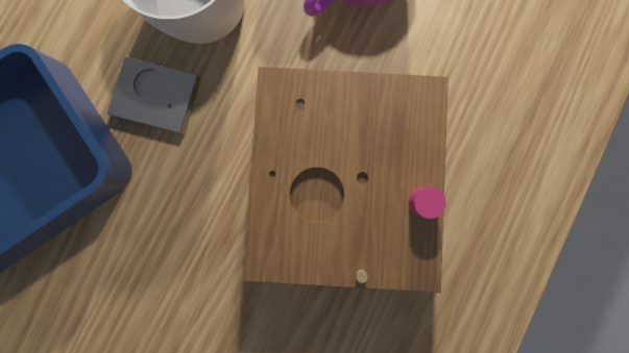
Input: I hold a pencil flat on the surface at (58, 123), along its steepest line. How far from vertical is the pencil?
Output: approx. 90 degrees
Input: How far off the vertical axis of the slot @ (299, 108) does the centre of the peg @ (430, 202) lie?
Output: approx. 5 inches
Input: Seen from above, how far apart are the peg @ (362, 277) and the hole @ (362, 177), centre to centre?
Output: approx. 3 inches
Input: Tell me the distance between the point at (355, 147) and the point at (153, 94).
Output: approx. 8 inches
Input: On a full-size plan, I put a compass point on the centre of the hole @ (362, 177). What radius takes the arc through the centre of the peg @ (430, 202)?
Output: approx. 2 inches
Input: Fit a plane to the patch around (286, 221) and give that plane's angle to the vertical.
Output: approx. 90 degrees
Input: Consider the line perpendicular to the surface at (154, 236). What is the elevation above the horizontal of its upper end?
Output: approx. 90 degrees
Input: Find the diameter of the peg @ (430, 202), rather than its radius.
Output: approx. 1 inch
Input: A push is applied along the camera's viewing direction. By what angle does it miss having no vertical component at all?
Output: approx. 87 degrees
